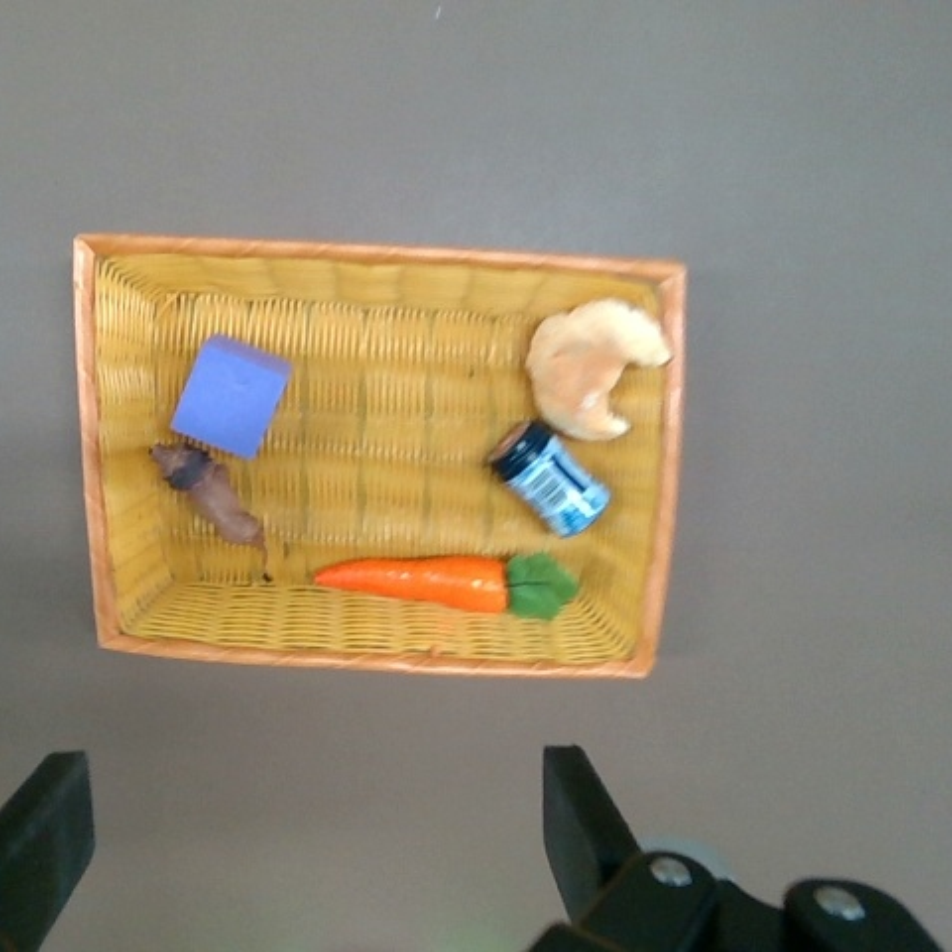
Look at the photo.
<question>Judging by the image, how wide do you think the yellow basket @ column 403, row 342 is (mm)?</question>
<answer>about 393 mm</answer>
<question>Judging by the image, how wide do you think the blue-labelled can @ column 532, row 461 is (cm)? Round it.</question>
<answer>about 4 cm</answer>
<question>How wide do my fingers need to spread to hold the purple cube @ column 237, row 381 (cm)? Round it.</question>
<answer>about 6 cm</answer>
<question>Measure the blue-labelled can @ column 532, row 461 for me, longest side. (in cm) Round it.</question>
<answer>about 9 cm</answer>
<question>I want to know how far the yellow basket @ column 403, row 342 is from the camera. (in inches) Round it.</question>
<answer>about 22 in</answer>
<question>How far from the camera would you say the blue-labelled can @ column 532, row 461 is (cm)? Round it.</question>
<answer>about 52 cm</answer>
